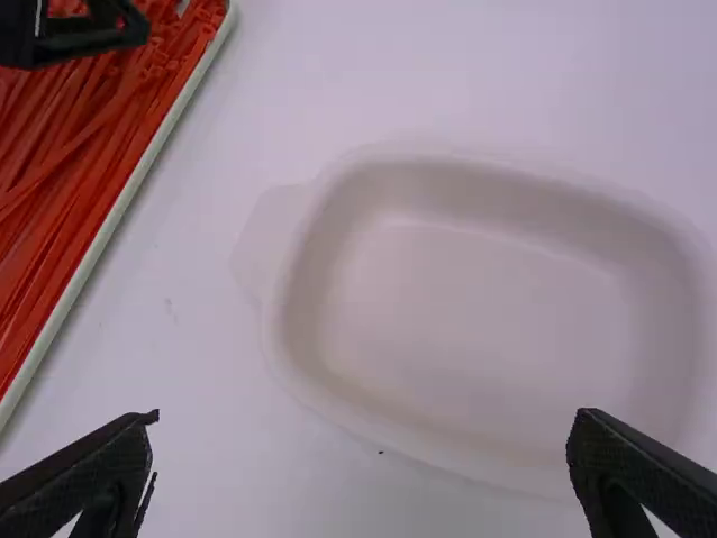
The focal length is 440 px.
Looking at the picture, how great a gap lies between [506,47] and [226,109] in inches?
7.80

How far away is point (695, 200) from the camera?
246mm

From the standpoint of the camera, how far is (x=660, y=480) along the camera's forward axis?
67mm

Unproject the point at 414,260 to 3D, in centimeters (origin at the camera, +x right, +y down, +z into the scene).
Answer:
(3.1, -0.5, 24.5)

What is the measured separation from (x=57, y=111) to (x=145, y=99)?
0.060 meters

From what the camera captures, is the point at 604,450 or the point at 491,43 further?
the point at 491,43

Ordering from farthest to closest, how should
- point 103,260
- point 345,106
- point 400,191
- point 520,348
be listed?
point 345,106 → point 103,260 → point 400,191 → point 520,348

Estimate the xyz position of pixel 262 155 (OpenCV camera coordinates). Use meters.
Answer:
(-0.062, -0.074, 0.287)

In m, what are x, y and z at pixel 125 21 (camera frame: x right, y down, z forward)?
(-0.132, -0.140, 0.249)

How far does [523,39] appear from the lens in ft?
1.002

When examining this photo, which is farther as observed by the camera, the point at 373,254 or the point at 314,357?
the point at 373,254

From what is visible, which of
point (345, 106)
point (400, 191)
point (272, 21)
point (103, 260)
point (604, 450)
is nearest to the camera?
point (604, 450)

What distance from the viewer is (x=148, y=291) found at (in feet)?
0.840

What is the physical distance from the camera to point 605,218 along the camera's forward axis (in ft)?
0.720

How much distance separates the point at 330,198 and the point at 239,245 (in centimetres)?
7.1

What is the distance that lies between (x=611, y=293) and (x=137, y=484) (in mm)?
225

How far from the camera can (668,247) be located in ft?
0.670

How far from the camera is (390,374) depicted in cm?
22.2

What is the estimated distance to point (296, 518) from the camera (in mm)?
203

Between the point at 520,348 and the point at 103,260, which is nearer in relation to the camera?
the point at 520,348

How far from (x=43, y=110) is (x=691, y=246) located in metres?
0.388

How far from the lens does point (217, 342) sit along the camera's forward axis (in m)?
0.240
